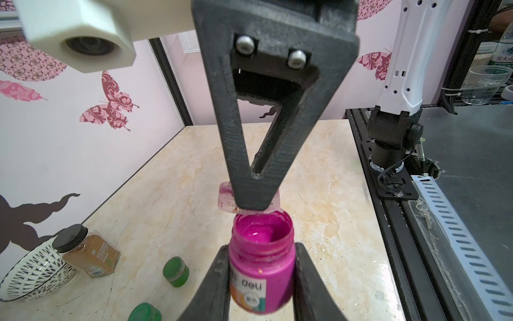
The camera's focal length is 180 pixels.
Q: Any idea how wide the green paint jar seen at (175,271) is, in centimetres?
A: 4.6
Q: Could you figure out which of the magenta paint jar seen at (260,248) and the spice jar seen at (82,248) is farther away?
A: spice jar
Q: Depth estimate for the green paint jar seen at (175,271), please. (Unit: centimetres)
A: 30.0
